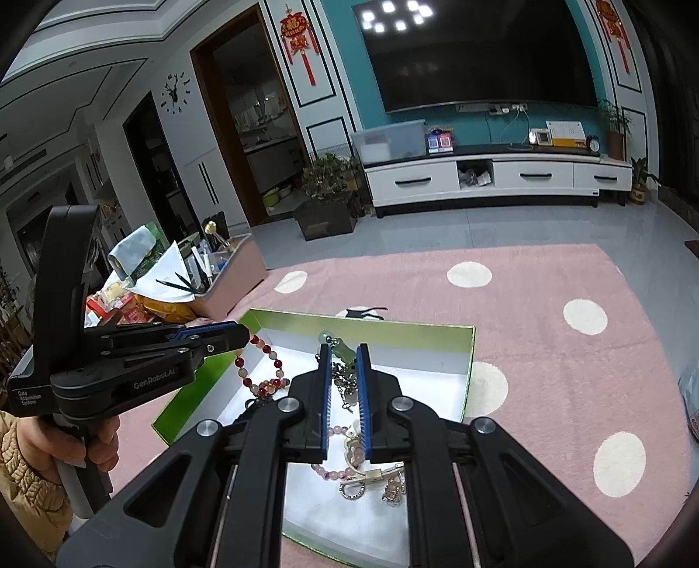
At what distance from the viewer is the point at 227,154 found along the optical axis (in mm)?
2253

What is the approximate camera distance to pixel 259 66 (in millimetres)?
2817

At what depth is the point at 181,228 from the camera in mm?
3513

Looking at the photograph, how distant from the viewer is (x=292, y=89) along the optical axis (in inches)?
66.50

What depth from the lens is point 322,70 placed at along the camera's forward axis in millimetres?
1538

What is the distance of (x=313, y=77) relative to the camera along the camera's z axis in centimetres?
158.7

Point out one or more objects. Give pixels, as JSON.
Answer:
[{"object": "tan quilted sleeve", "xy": [26, 480]}, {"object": "silver ring clasp", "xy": [354, 490]}, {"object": "pink bead strand", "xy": [336, 469]}]

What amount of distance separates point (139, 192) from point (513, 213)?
4229mm

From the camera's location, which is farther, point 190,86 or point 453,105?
point 190,86

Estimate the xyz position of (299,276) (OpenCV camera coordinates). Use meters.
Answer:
(-0.091, -0.014, 0.526)

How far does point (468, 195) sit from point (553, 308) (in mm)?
1494

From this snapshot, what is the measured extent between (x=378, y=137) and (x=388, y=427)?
5.786 feet

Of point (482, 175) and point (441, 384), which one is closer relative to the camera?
point (441, 384)

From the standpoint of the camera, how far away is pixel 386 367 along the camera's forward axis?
0.292 metres

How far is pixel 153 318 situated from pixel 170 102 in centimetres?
295.6

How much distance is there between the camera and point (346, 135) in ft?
5.999

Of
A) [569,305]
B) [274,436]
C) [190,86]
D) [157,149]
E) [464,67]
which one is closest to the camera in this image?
[274,436]

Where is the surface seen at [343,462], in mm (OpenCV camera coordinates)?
(-2, 166, 211)
